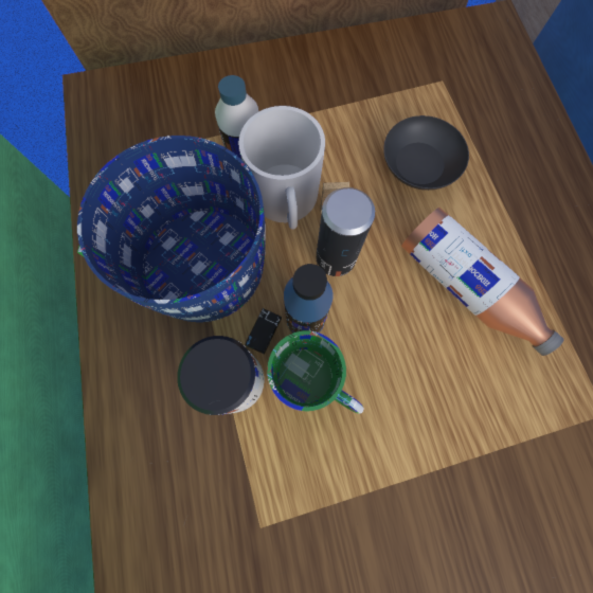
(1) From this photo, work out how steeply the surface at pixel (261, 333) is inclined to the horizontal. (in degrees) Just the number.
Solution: 0
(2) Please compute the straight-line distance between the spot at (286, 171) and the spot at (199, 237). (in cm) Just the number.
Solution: 15
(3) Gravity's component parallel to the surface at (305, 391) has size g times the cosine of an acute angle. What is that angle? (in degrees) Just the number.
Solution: 90
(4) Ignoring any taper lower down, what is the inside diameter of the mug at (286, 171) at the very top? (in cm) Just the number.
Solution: 9
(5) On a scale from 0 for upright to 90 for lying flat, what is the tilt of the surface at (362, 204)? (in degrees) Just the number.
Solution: 90
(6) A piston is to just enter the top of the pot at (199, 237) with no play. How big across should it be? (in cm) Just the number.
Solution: 17
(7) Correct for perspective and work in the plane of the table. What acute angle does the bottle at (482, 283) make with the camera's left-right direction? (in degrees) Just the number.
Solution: 47
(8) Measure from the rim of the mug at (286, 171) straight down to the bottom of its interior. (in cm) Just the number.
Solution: 10
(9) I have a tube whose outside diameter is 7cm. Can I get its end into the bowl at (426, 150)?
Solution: yes
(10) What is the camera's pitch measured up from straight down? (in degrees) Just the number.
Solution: 16
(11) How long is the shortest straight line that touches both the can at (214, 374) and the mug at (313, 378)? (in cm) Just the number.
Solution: 1
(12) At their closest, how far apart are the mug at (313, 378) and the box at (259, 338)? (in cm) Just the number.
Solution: 2
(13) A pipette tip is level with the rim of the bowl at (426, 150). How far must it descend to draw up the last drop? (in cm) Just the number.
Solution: 3
